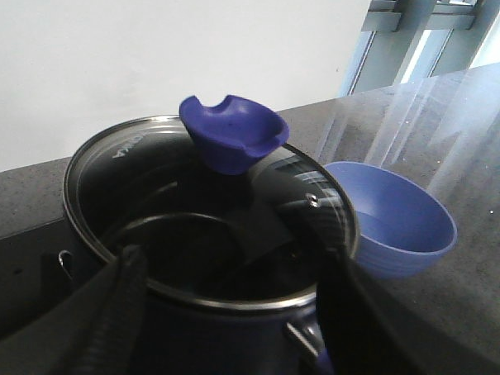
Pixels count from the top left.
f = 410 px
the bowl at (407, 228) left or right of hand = right
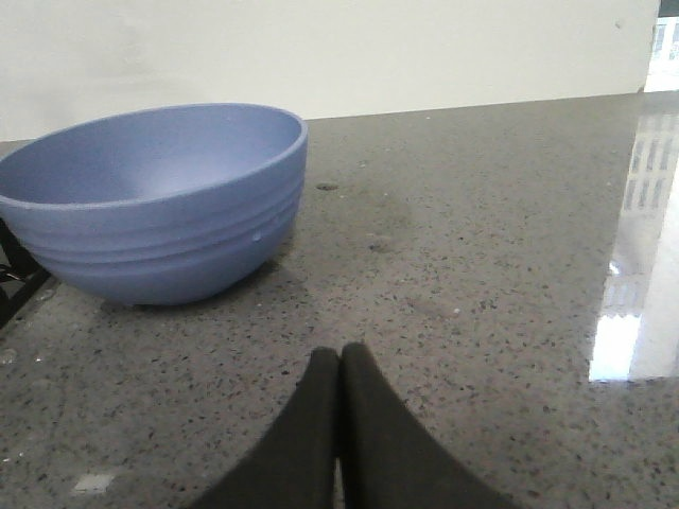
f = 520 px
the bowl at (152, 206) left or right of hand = left
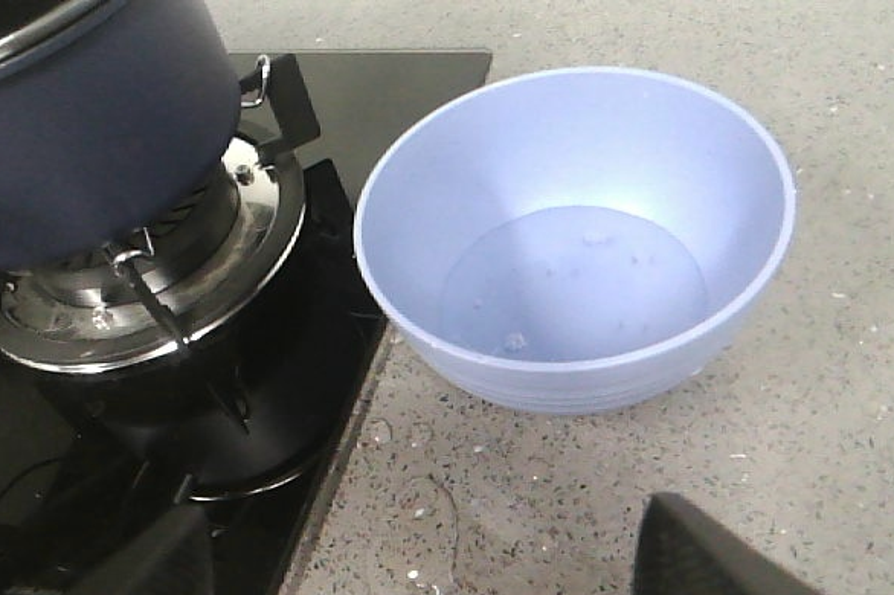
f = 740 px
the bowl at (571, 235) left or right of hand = right
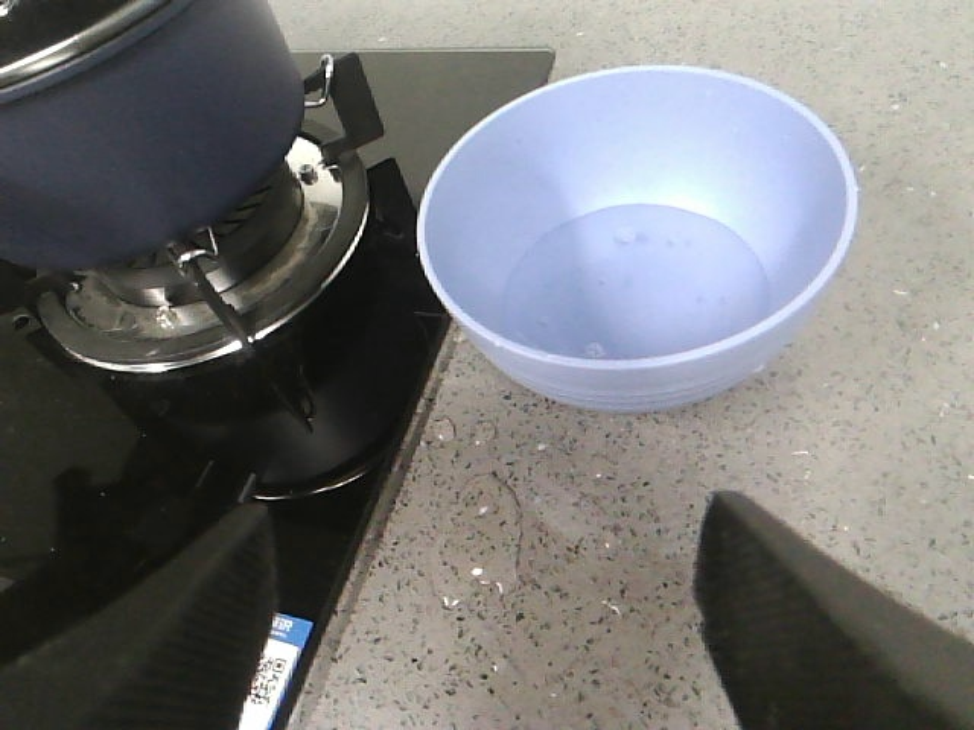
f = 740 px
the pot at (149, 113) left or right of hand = left
